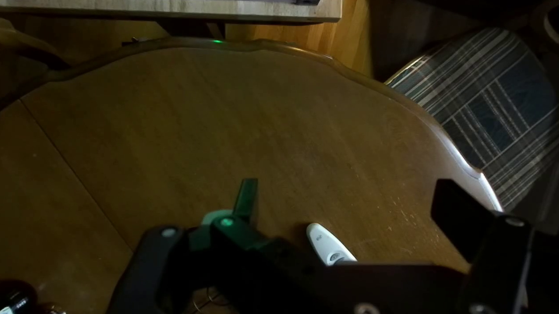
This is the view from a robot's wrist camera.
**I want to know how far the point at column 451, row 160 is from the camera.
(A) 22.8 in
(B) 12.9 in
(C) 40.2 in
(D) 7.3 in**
A

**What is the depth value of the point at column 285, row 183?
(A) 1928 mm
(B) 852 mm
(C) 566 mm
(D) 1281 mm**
C

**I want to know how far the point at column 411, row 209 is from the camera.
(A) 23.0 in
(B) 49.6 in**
A

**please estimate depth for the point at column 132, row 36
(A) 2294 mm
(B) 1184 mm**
B

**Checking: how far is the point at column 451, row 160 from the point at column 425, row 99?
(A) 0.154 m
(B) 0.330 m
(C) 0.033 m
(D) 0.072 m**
B

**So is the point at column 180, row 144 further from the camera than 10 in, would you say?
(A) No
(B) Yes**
B

